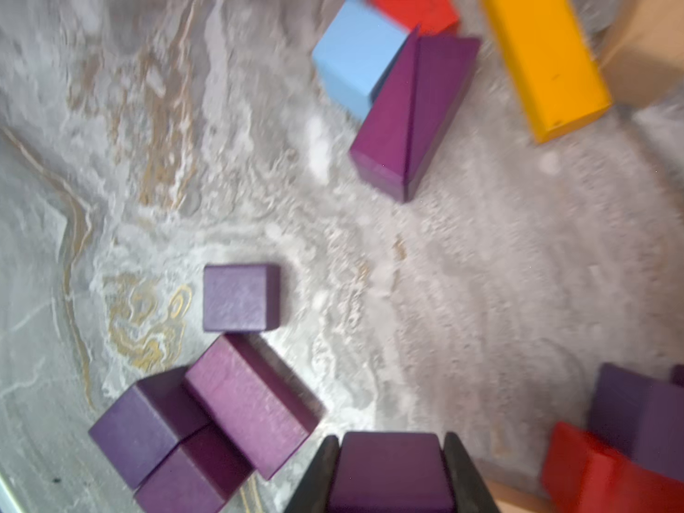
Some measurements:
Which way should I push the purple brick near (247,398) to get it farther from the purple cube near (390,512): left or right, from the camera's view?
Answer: left
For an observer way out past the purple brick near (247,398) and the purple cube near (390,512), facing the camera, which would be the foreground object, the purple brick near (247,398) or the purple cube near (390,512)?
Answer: the purple brick
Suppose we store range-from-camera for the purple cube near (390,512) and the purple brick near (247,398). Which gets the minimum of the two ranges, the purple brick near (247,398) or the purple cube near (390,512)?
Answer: the purple cube
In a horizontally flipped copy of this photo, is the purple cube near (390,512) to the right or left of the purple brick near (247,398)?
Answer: left
